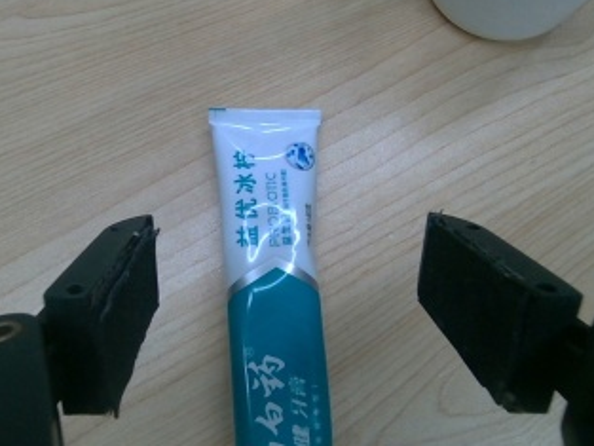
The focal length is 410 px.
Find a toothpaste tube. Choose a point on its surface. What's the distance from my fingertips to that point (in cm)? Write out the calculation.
Where the fingertips would meet: pixel (282, 245), depth ~ 11.4 cm
Toothpaste tube: pixel (264, 137), depth ~ 16.1 cm
Forward = object depth - fingertip depth = 16.1 - 11.4 = 4.7 cm
Right of the fingertips ~ -0.3 cm
Down from the fingertips ~ -3.9 cm
Straight-line distance = sqrt(forward**2 + right**2 + down**2) = sqrt(4.7**2 + (-0.3)**2 + (-3.9)**2) = 6.1 cm
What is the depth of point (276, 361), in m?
0.14
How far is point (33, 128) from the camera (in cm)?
17.7
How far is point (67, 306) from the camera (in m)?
0.07
